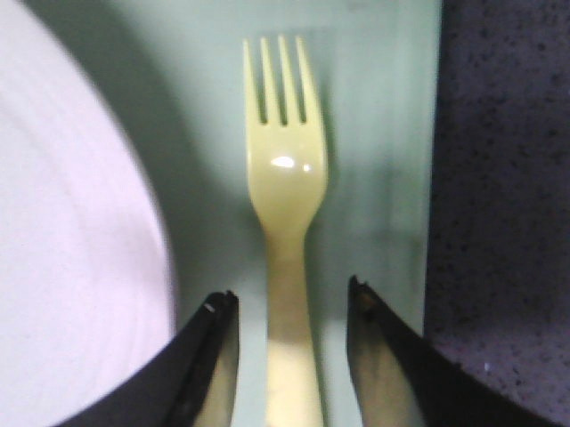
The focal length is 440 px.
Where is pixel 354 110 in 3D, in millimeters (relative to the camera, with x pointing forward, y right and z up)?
(129, 21, 27)

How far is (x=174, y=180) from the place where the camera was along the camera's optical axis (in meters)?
0.139

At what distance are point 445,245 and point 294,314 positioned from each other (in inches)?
2.05

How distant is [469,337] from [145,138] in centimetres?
12.2

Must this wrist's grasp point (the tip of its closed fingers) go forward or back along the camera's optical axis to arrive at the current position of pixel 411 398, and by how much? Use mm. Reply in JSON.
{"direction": "back", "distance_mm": 50}

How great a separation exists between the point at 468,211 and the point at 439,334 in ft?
0.137

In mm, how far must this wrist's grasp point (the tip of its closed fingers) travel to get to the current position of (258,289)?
31

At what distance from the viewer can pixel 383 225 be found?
0.136 meters

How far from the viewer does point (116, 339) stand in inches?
5.87

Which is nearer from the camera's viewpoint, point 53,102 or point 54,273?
point 53,102

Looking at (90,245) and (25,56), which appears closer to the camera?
(25,56)

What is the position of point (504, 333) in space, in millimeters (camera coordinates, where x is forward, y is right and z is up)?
(142, 71, -42)

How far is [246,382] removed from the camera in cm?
15.3

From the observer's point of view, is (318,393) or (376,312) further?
(318,393)

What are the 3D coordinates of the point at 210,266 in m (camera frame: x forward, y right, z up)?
(0.145, -0.024, -0.021)

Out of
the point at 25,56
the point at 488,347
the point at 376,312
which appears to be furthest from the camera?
the point at 488,347

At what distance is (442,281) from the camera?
5.52 inches

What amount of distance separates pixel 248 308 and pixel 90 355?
5.8cm

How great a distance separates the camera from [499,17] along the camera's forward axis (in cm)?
12.1

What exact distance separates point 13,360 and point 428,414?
0.501 ft

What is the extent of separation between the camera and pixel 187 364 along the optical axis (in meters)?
0.079

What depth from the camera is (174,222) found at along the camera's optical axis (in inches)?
5.62

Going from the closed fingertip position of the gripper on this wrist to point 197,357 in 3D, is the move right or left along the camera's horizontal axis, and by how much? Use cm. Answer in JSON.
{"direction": "left", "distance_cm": 1.9}

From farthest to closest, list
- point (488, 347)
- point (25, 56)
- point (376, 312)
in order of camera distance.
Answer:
point (488, 347) > point (25, 56) > point (376, 312)

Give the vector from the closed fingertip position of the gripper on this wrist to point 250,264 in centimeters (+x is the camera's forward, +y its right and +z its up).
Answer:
(2.7, -1.3, 1.2)

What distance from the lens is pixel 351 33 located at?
12.4cm

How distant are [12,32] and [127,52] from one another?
3.0 cm
